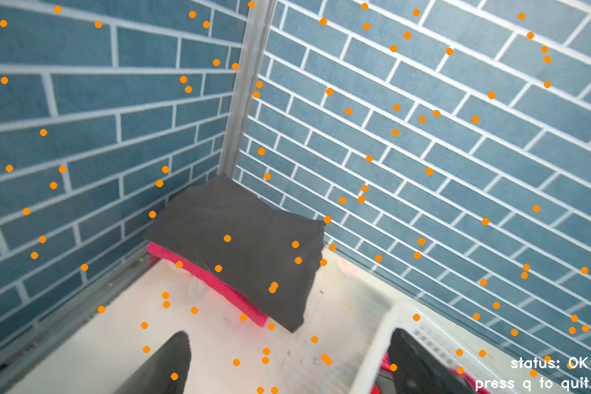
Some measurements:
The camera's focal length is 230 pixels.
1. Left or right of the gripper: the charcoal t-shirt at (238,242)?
Left.
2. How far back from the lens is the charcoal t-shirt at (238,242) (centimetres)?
39.1 cm.
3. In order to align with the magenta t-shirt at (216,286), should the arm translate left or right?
Left, I think.
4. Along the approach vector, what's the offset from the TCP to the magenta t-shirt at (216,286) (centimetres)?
Roughly 20.7 cm.
